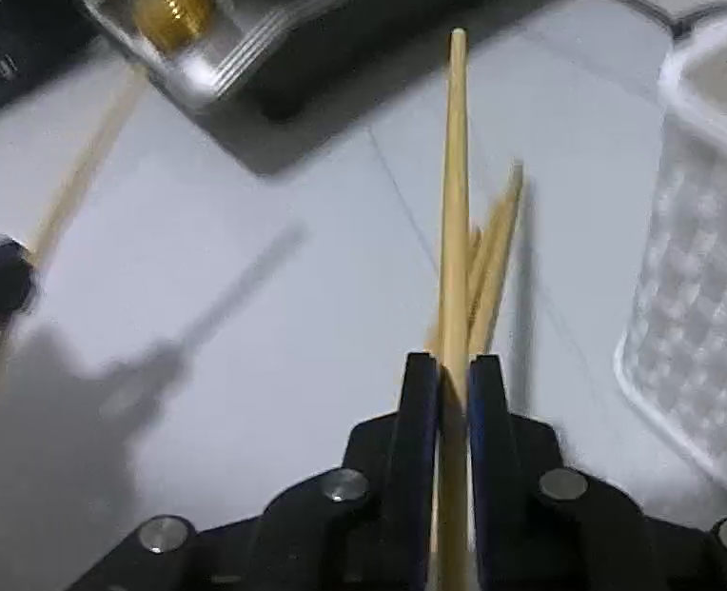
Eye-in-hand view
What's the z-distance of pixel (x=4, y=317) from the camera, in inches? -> Approx. 6.0 inches
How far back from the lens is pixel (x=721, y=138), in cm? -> Approx. 8.3 centimeters
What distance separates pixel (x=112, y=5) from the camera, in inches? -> Approx. 13.1 inches
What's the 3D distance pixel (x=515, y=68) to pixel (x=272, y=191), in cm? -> Approx. 15.1 centimeters
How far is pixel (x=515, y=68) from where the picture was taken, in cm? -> Approx. 29.9 centimeters
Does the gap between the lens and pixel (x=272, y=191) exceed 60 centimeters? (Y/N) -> N
